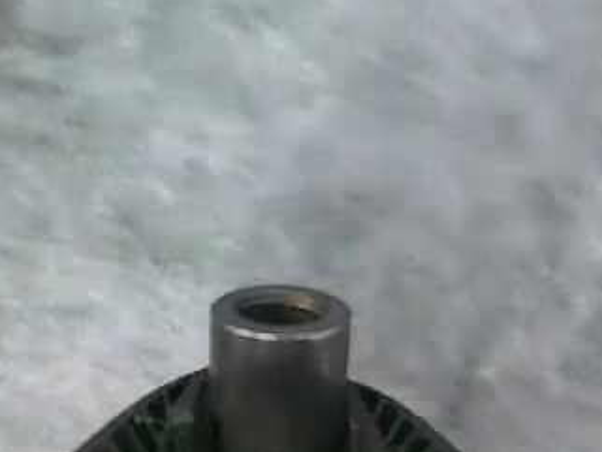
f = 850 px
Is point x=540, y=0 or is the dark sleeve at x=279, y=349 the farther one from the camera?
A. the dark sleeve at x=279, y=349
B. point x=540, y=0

B

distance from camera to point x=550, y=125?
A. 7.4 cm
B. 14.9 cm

B

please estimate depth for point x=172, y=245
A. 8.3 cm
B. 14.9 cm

B

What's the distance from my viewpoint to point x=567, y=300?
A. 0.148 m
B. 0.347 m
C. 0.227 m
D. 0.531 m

A

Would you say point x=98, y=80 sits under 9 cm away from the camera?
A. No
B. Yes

A

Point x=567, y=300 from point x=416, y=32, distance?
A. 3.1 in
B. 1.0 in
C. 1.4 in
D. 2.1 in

D

